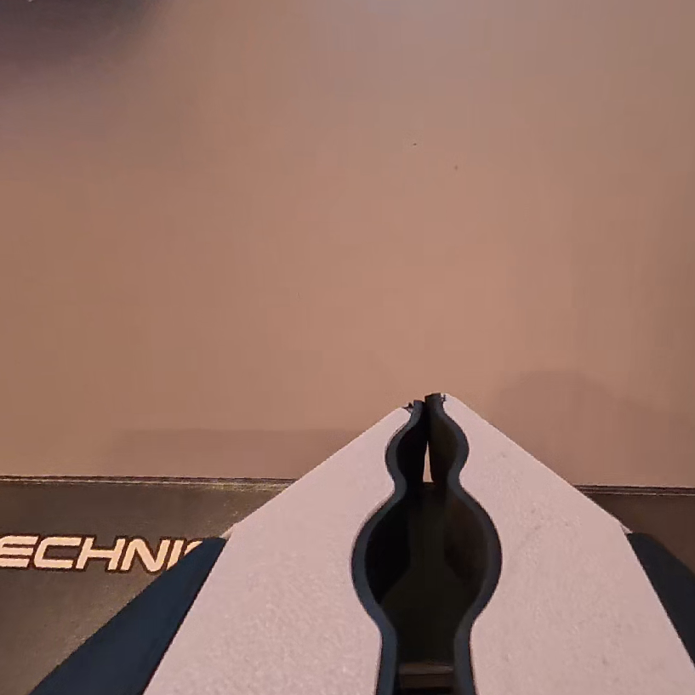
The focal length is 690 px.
### Say the depth of the grey table at (409, 147). I need it in centimeters. Answer in a sentence.
In camera coordinates, the grey table at (409, 147) has a depth of 26.0 cm.

### The point at (122, 83) vs the point at (134, 582): is the first one farther from the camera? Answer yes or no.
Yes.

### How long would a straight line from the grey table at (409, 147) to the point at (526, 9) be? I need it in centimeters. Answer in a sentence.
A string stretched from the grey table at (409, 147) to the point at (526, 9) would measure 7.0 cm.

### Not the pixel distance, the real one: how far is the point at (134, 582) from the point at (652, 237)? I need it in centimeters. Answer in a sentence.
The distance from the point at (134, 582) to the point at (652, 237) is 18.4 cm.

### What distance separates the point at (287, 207) from the camera? I need it in centimeters. Answer in a sentence.
Looking through the camera, the point at (287, 207) is about 26.1 cm away.

### Judge whether the point at (652, 237) lies more than 10 cm away from the camera. Answer yes or no.
Yes.

